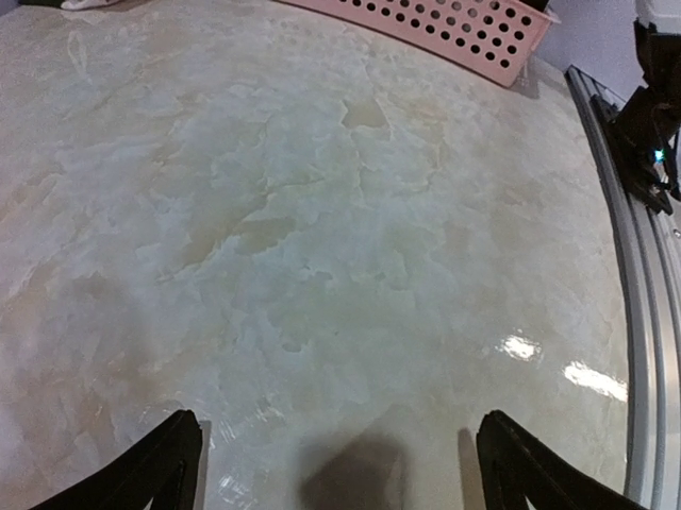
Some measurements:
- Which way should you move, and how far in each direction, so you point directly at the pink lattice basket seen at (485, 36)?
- 5.0 inches right, 5.8 inches up
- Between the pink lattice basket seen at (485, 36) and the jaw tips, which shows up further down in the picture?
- The jaw tips
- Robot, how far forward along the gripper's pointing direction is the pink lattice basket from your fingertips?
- Roughly 10.0 inches
